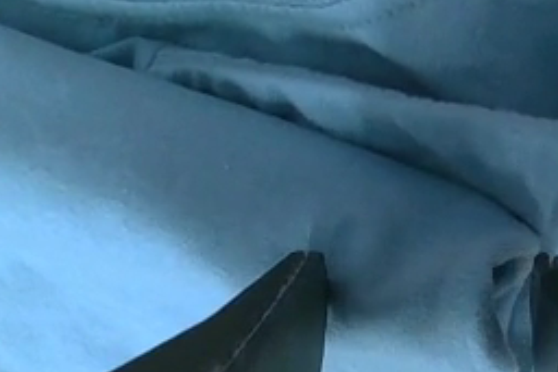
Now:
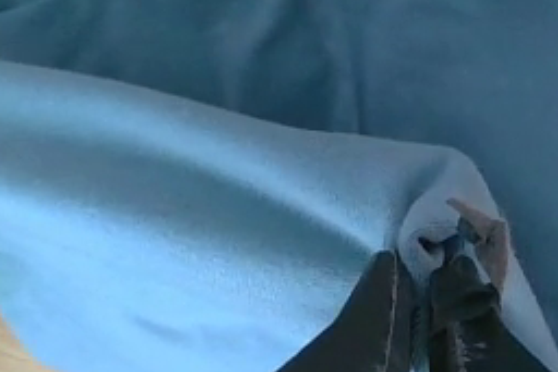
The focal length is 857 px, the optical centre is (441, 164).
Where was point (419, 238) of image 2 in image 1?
moved
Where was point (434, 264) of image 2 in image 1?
on the gripper
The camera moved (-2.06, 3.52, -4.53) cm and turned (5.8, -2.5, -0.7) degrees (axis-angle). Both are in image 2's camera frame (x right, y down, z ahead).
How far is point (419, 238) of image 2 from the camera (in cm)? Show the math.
Match in image 1: it moved, so can't triangulate
Depth ≈ 14.3 cm
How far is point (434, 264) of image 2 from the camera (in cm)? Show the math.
Match in image 1: it moves with the camera, so can't triangulate
Depth ≈ 13.3 cm
